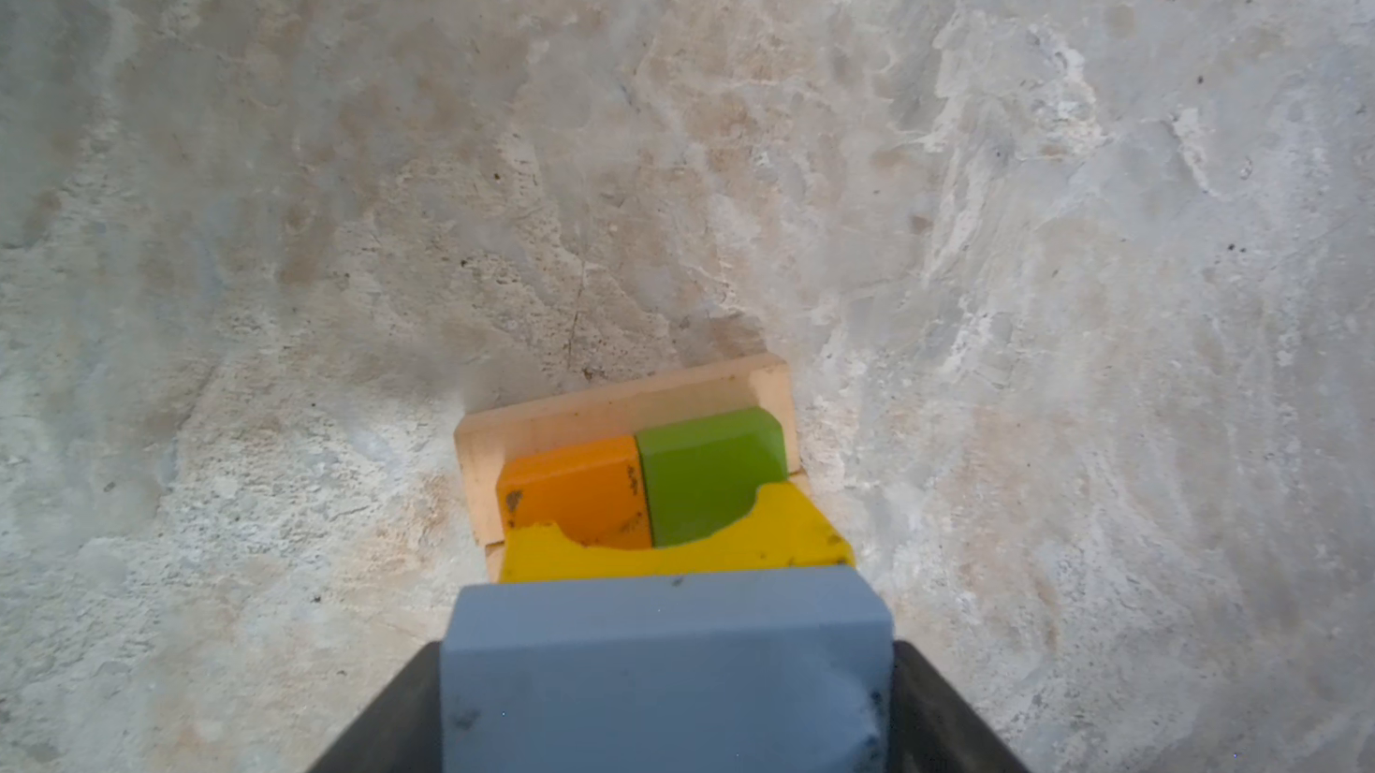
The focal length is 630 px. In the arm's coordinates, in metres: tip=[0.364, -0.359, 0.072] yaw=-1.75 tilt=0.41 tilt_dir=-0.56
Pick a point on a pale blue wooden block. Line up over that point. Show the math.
Pale blue wooden block: at (664, 716)
Going straight down, the gripper lands at: (658, 676)
Gap right in the picture ~ -0.001 m
Gap up in the picture ~ 0.002 m
Picture right, in the arm's axes = (cos(yaw), sin(yaw)) = (cos(-1.75), sin(-1.75)) = (-0.178, -0.984)
Picture up, in the arm's axes = (-sin(yaw), cos(yaw)) = (0.984, -0.178)
Move = gap right * picture right + gap up * picture up = -0.001 * (-0.178, -0.984) + 0.002 * (0.984, -0.178) = (0.002, 0.001) m
Goal = tip + move = (0.364, -0.359) + (0.002, 0.001) = (0.366, -0.358) m
Length of the move = sqrt(0.002**2 + 0.001**2) = 0.002 m
Lined up before moving (within 0.02 m)? 0.002 < 0.02, so yes
